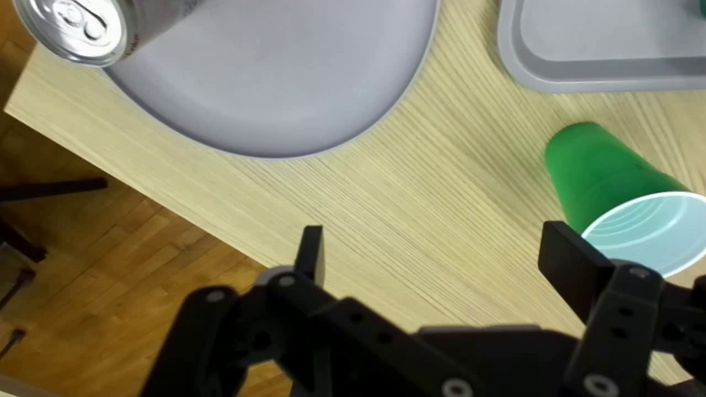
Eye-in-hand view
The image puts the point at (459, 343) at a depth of ninety-four millimetres.
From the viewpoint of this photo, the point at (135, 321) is one thousand nine hundred two millimetres away.
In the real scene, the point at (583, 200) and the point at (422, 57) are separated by one hundred sixty-two millimetres, point to point.
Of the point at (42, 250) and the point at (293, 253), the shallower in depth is the point at (293, 253).
